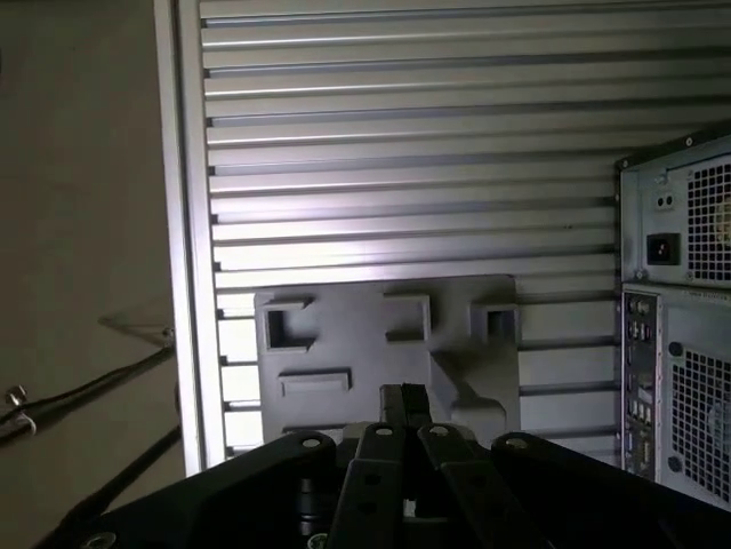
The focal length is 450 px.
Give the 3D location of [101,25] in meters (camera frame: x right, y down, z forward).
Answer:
(-0.684, -0.653, 1.151)

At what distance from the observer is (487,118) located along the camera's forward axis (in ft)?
1.21

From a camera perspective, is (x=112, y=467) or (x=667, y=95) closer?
(x=667, y=95)

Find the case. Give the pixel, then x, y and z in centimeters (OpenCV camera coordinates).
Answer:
[680,321], at (21.5, 2.9, 30.5)

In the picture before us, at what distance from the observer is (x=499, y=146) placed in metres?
0.37

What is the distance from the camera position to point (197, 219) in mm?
375

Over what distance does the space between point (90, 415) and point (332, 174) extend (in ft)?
3.88

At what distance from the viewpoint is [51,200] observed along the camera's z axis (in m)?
1.18

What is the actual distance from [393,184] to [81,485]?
4.309 ft

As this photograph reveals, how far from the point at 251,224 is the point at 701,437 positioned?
14.04 inches

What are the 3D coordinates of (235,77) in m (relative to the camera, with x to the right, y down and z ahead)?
(-0.107, -0.166, 0.368)

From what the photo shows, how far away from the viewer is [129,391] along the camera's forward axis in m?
1.19

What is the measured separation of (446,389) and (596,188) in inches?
8.49

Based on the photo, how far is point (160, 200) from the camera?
3.833 feet

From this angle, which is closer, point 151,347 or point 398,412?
point 398,412

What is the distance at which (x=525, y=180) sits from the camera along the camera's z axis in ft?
1.23

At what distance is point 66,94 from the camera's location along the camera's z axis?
3.816ft

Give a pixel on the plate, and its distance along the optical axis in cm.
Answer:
(383, 344), 37.4 cm

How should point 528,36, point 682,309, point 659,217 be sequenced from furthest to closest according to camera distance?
1. point 528,36
2. point 659,217
3. point 682,309
